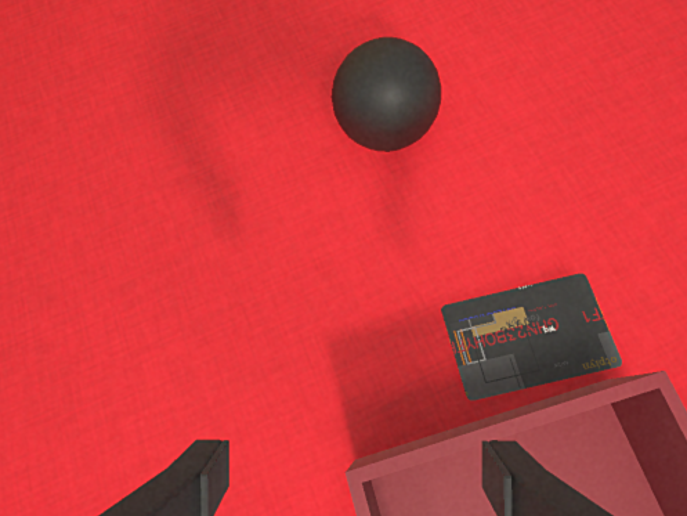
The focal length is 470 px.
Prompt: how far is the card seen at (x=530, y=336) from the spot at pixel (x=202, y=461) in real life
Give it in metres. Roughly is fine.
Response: 0.19

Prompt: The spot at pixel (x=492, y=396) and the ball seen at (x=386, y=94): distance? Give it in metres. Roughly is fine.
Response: 0.17

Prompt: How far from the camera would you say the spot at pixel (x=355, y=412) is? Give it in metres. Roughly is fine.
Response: 0.26

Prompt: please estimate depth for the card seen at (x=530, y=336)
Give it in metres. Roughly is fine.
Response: 0.27

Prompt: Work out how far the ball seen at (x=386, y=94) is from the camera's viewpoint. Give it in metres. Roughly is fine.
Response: 0.25

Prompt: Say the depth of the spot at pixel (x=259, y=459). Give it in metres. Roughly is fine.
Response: 0.26

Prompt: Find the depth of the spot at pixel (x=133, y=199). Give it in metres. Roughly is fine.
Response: 0.32

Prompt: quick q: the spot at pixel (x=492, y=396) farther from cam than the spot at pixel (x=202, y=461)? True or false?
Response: true

